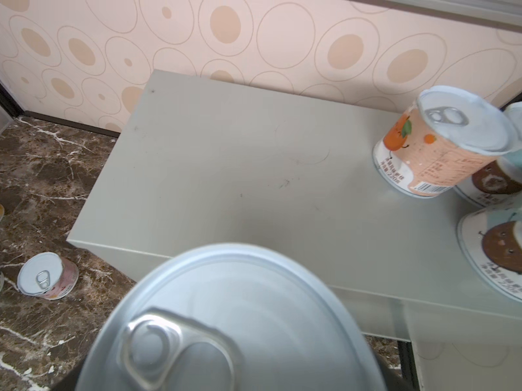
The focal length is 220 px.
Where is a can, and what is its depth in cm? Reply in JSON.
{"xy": [452, 133], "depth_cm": 16.9}
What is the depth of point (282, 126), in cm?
24.3
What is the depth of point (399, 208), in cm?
20.5
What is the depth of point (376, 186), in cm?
21.5
